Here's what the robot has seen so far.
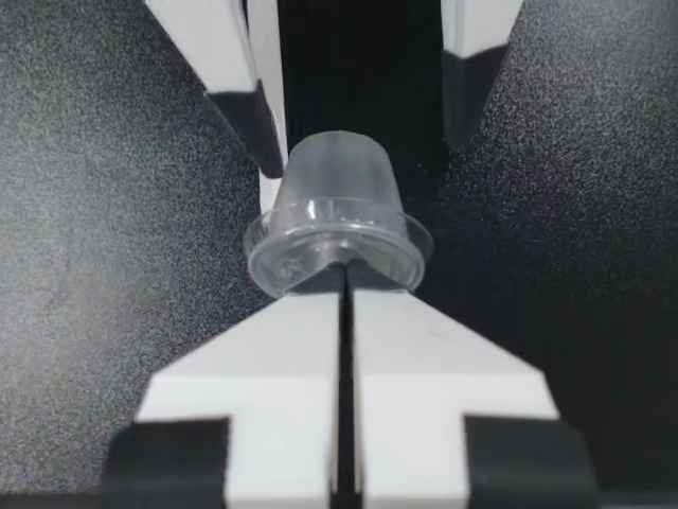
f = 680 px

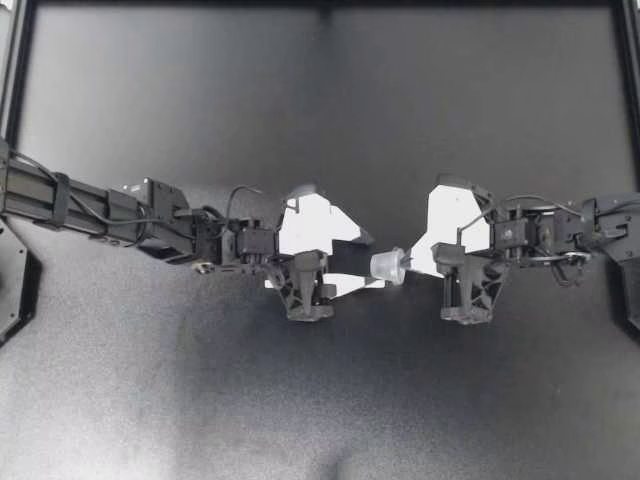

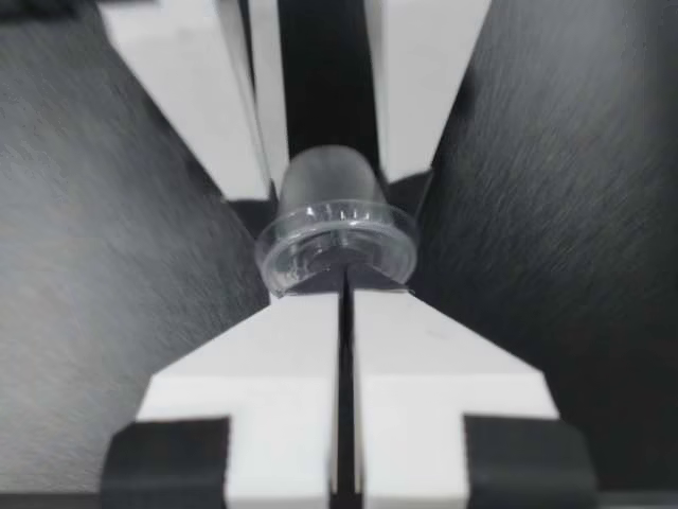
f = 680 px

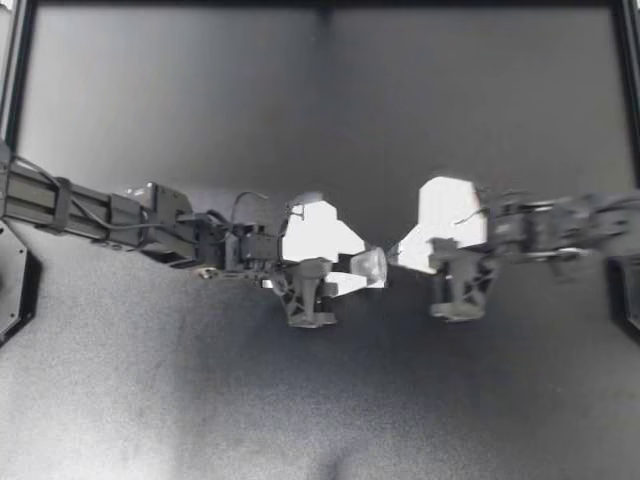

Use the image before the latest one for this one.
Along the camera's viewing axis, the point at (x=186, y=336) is 21.3 cm out.
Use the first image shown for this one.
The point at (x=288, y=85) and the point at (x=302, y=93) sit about 0.5 cm from each other.
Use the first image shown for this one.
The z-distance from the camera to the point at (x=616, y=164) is 19.1 cm.
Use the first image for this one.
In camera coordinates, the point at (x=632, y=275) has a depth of 18.6 cm.
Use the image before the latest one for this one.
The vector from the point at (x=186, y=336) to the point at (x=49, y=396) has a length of 4.6 cm.
